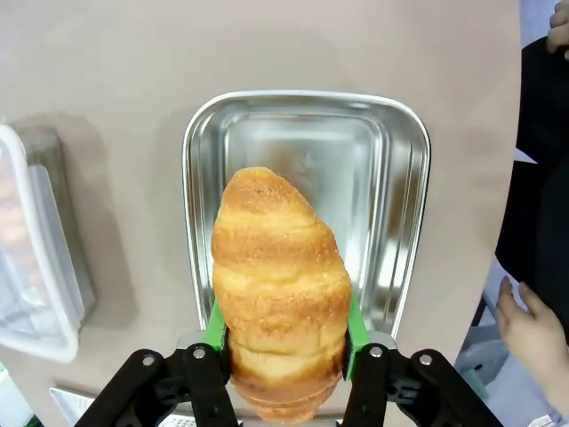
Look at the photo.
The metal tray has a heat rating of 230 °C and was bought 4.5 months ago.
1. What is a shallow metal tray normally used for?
Holding or serving food
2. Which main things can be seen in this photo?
Bread roll, metal tray, plastic container, table, gripper, person's hands
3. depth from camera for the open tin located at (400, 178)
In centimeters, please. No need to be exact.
19 cm
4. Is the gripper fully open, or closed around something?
Closed around something
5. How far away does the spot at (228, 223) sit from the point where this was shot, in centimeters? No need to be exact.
11 cm
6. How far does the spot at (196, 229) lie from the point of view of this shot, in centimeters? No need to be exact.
17 cm
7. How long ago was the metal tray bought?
The metal tray was bought 4.5 months ago.
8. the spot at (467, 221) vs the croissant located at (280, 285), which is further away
the spot at (467, 221)
